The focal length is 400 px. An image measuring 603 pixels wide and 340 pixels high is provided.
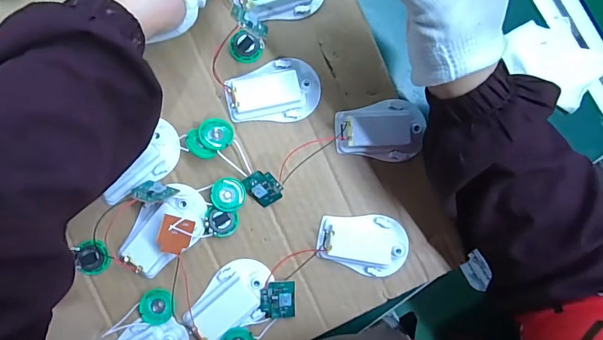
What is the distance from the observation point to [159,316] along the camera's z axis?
0.332 metres

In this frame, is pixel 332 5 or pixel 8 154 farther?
pixel 332 5

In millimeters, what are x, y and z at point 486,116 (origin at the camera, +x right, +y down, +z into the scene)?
(117, -34, 254)

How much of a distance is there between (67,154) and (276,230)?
180 millimetres

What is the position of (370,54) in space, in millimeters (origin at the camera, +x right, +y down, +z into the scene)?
(62, -103, 359)

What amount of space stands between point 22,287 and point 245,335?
0.601 feet

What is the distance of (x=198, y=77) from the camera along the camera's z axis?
1.130 feet

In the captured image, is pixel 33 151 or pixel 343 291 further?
pixel 343 291

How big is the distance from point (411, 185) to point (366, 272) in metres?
0.087

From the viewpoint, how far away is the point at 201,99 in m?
0.345

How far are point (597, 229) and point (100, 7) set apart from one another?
0.346m

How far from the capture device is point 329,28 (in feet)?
1.161

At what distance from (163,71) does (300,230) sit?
18.0cm

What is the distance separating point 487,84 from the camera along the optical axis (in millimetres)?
248

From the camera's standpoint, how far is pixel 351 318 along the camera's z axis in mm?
357

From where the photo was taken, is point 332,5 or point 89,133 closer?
point 89,133

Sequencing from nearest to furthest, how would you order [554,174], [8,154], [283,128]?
[8,154] < [554,174] < [283,128]

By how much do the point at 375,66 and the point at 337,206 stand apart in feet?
0.424

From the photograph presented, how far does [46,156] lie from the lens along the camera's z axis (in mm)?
209

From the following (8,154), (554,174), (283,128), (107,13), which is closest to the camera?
(8,154)

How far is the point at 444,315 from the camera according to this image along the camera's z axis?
1.134 m

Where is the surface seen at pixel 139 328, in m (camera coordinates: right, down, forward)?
(-0.135, 0.132, 0.334)

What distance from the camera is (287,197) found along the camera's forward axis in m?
0.353
